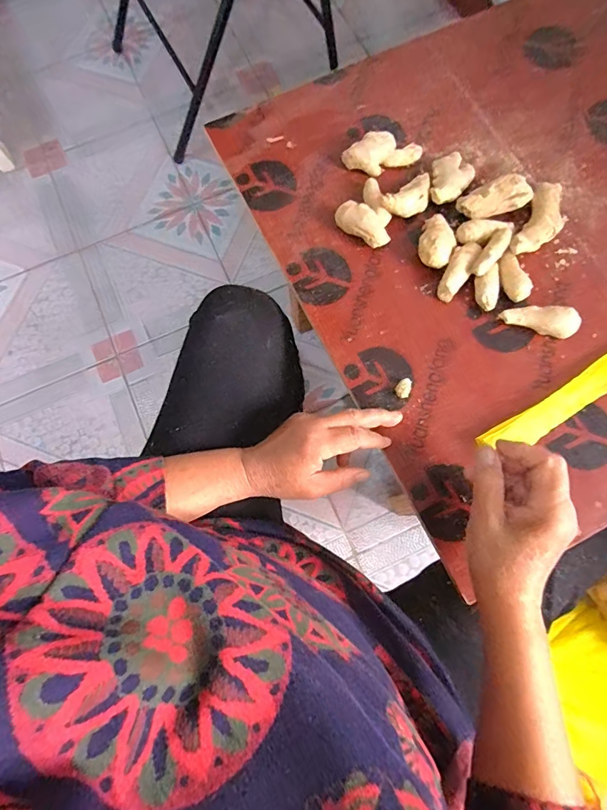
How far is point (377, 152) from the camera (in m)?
0.48
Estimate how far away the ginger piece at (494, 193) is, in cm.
46.2
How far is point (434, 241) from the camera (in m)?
0.44
